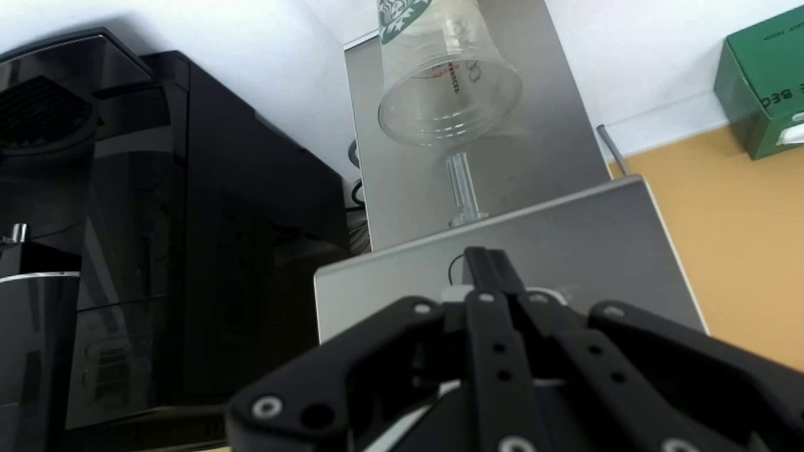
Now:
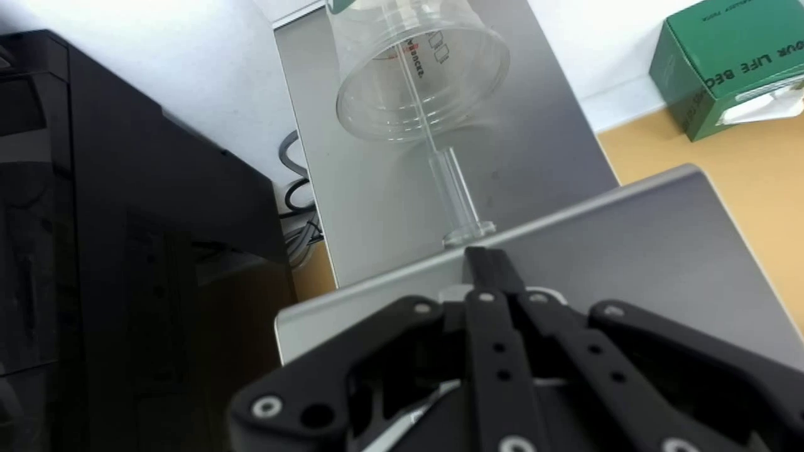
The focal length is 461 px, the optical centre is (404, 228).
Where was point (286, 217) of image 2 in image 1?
[352, 211]
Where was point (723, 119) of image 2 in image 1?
[783, 139]
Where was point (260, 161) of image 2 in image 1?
[332, 159]
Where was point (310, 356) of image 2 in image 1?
on the gripper
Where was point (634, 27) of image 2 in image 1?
[691, 46]
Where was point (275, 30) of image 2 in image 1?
[345, 51]
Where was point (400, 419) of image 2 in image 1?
moved
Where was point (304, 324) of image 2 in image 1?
[335, 278]
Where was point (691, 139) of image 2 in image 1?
[752, 158]
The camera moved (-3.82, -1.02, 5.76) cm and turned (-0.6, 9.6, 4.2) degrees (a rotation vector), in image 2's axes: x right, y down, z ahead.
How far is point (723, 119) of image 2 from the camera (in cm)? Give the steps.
Match in image 1: (783, 139)
Lens distortion: small
Corrected for the turn = (783, 139) rotated by (0.6, -9.6, -4.2) degrees = (662, 122)
Disparity in x = 662 - 723 = -61 px
Pixels from centre = 662 - 404 = 258 px
Depth = (focal length * move right - pixels from centre * move ahead) / disparity = (461 * (-3.82) - 258 * 5.76) / (-61) = (-1761.02 - 1486.08) / (-61) = -3247.1 / (-61) = 53.2 cm
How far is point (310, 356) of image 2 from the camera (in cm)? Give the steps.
Match in image 1: it moves with the camera, so can't triangulate
Depth by eye ~ 10.0 cm
